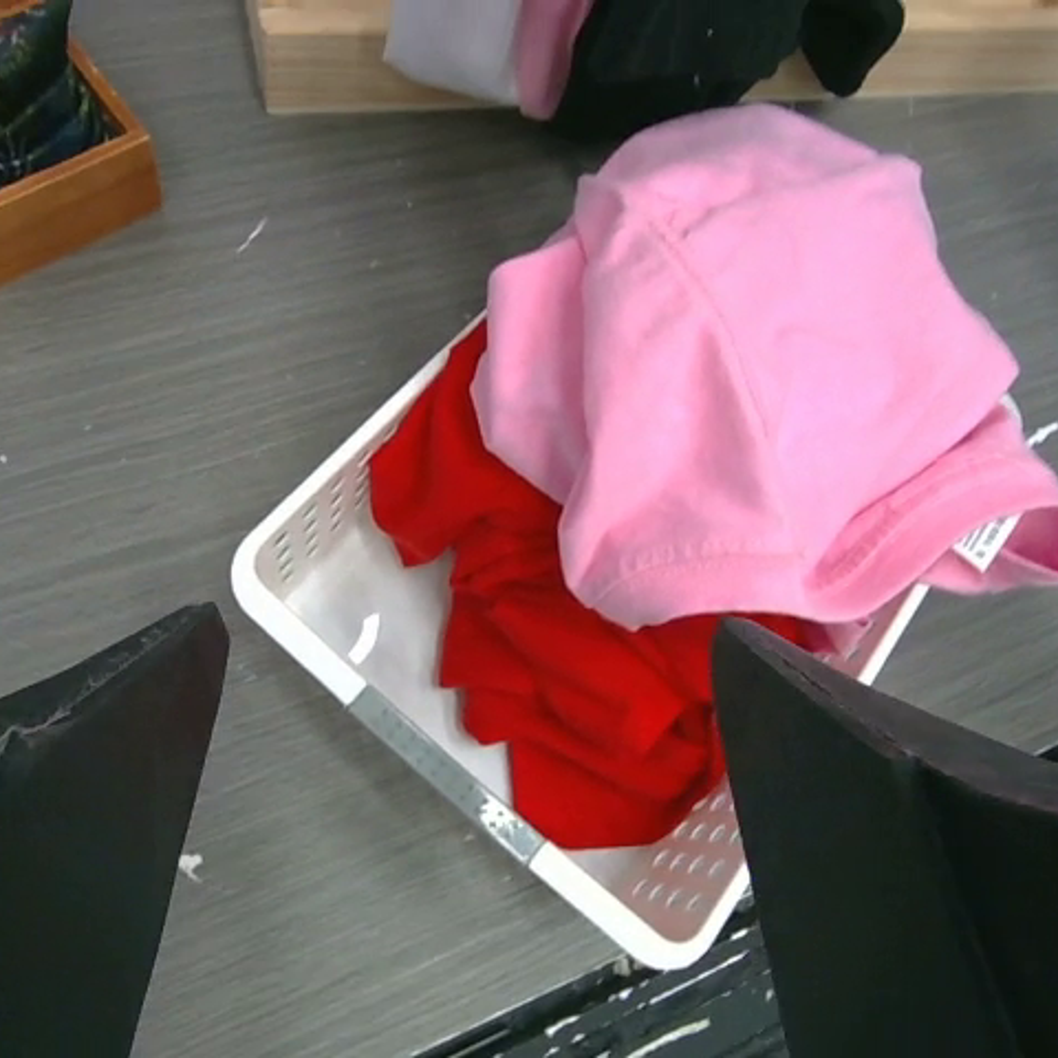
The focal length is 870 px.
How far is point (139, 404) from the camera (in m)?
0.391
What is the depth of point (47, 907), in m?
0.089
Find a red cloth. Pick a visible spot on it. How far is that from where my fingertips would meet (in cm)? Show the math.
Where the fingertips would meet: at (466, 632), depth ≈ 14.9 cm
Red cloth: at (598, 706), depth ≈ 33.3 cm
Ahead = object depth − fingertip depth = 33.3 − 14.9 = 18.4 cm
Right of the fingertips ≈ 4.8 cm
Down from the fingertips ≈ 5.0 cm
Total distance = √(ahead² + right² + down²) = √(18.4² + 4.8² + 5.0²) = 19.7 cm
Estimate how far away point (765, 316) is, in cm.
27.1
